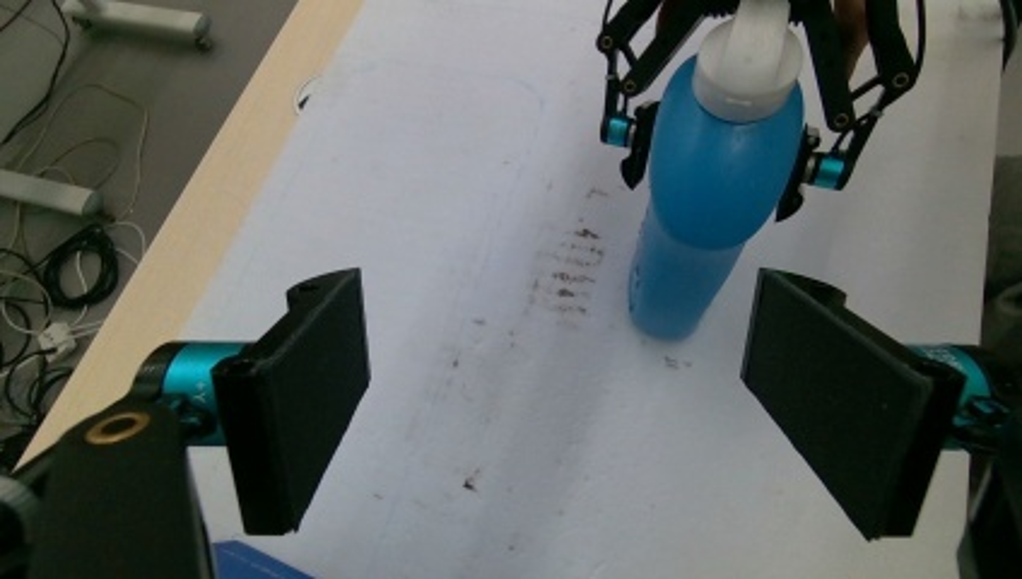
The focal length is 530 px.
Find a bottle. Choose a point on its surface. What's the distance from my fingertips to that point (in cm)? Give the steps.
Where the fingertips would meet: pixel (555, 324), depth ≈ 11.4 cm
Bottle: pixel (726, 143), depth ≈ 18.0 cm
Forward = object depth − fingertip depth = 18.0 − 11.4 = 6.6 cm
Right of the fingertips ≈ 6.5 cm
Down from the fingertips ≈ -5.8 cm
Straight-line distance = √(forward² + right² + down²) = √(6.6² + 6.5² + (-5.8)²) = 10.9 cm
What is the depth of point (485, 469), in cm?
32.1
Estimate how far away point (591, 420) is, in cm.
32.1
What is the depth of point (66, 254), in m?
1.275
